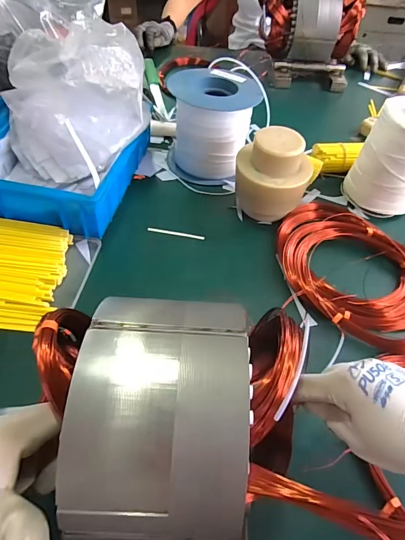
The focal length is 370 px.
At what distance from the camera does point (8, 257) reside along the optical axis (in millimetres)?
487

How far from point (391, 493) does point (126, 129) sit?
1.700 feet

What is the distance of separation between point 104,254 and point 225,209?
0.203 m

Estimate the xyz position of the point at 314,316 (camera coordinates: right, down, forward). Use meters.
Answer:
(0.144, 0.059, 0.475)

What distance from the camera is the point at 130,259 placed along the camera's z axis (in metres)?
0.518

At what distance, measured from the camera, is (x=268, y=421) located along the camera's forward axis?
0.243 meters

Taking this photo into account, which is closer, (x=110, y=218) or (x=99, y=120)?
(x=99, y=120)

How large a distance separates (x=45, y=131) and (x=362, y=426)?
1.737 feet

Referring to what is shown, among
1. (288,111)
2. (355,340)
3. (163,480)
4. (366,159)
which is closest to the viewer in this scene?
(163,480)

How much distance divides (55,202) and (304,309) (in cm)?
35.6

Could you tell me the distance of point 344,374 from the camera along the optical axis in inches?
10.80

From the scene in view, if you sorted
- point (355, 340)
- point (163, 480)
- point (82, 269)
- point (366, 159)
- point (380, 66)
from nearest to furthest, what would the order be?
point (163, 480)
point (355, 340)
point (82, 269)
point (366, 159)
point (380, 66)

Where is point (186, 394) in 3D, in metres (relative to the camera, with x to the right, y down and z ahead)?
(-0.009, 0.068, 0.210)

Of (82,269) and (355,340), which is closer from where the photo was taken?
(355,340)

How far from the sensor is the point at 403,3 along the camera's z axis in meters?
2.070

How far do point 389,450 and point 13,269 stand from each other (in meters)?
0.446

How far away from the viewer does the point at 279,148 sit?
1.607 ft

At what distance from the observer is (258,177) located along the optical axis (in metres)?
0.514

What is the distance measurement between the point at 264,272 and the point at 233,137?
25.3 centimetres

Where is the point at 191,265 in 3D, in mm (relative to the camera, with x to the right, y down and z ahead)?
(-15, -8, 518)

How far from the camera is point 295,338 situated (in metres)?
0.264

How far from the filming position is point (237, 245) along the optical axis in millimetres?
542

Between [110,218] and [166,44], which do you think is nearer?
[110,218]
